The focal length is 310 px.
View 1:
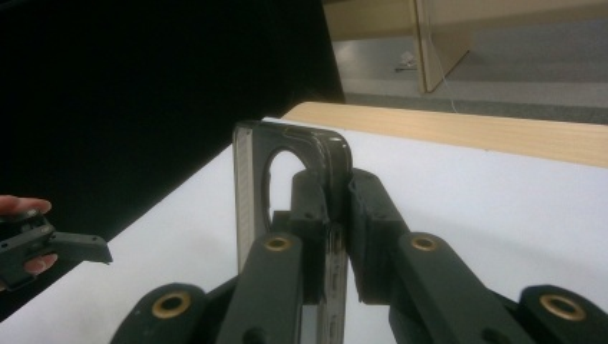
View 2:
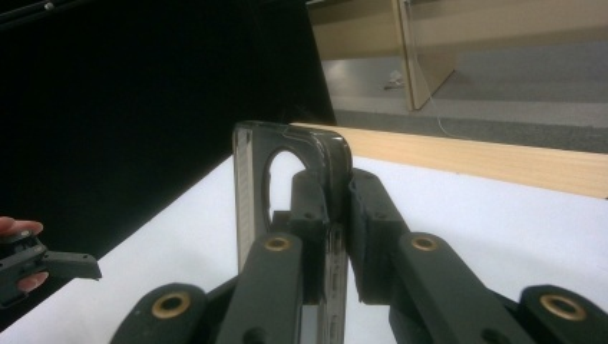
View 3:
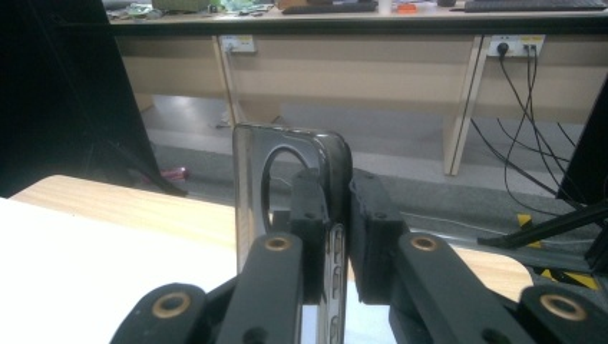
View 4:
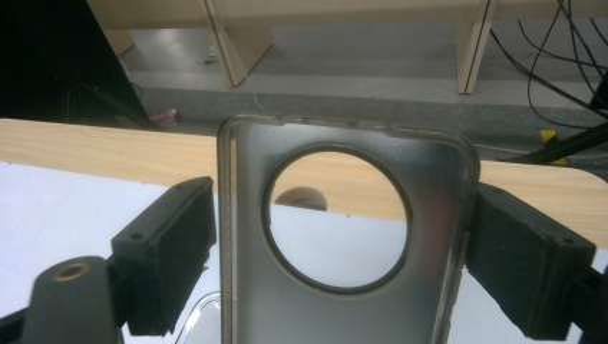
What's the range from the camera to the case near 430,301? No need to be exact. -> 9 cm from the camera.
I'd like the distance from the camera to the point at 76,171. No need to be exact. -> Its depth is about 36 cm.
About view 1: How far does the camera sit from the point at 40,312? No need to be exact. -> Somewhere near 38 cm.
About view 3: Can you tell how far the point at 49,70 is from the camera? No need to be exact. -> 126 cm from the camera.
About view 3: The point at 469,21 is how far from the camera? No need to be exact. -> Approximately 99 cm.
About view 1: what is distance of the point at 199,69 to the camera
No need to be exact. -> Close to 124 cm.
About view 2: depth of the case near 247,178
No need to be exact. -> 17 cm from the camera.
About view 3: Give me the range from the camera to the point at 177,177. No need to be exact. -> Roughly 165 cm.
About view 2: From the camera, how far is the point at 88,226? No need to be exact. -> Estimated at 103 cm.
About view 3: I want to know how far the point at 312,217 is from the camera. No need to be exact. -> Depth: 8 cm.
